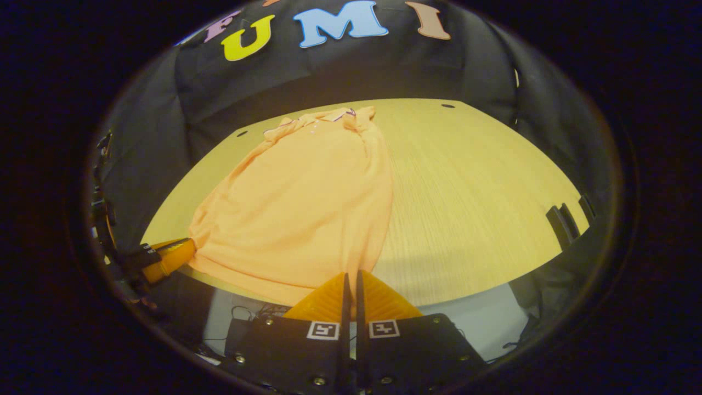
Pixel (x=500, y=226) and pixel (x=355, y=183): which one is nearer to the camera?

pixel (x=500, y=226)

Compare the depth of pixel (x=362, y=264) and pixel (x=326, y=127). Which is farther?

pixel (x=326, y=127)

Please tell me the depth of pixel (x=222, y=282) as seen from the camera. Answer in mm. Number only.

149

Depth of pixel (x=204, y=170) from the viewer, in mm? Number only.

399

